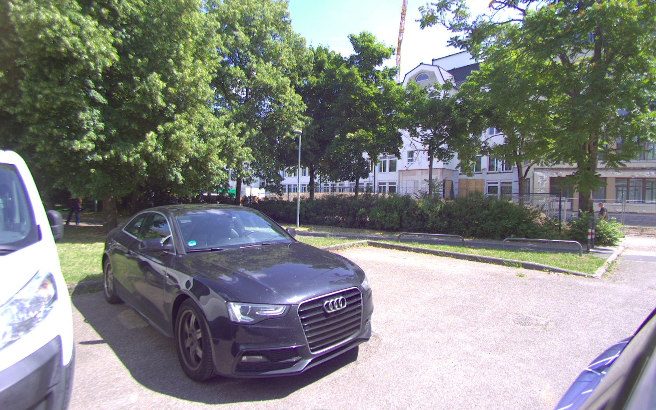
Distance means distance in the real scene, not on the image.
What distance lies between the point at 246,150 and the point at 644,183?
152 ft

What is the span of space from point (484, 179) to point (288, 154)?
34162 mm

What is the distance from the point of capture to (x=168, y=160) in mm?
10940

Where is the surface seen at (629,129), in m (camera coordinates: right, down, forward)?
(9.26, -2.09, 10.27)

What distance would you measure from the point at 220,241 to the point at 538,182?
132ft

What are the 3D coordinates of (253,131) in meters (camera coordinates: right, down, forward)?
(-3.61, -3.44, 17.48)

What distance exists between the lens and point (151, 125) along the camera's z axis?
10.7 metres

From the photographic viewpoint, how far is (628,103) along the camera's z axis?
410 inches

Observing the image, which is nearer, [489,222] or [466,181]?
[489,222]

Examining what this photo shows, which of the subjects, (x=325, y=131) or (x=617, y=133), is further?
(x=325, y=131)

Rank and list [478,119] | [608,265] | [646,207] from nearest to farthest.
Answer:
[608,265]
[478,119]
[646,207]

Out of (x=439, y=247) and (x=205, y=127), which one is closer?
(x=439, y=247)

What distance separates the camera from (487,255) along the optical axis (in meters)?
8.12

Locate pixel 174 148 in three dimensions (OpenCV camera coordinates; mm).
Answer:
(-4498, -1512, 10209)

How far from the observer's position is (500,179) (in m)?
44.2

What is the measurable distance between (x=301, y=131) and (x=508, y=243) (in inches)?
418

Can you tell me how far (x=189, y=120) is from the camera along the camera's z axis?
1195 cm

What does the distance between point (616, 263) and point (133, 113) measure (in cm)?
1348

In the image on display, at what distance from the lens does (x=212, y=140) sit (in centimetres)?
1118

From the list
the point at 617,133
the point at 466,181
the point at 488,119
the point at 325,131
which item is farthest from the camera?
the point at 466,181

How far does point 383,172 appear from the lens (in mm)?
57003

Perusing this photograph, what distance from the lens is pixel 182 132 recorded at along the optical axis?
10012mm

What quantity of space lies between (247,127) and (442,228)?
34.0 feet
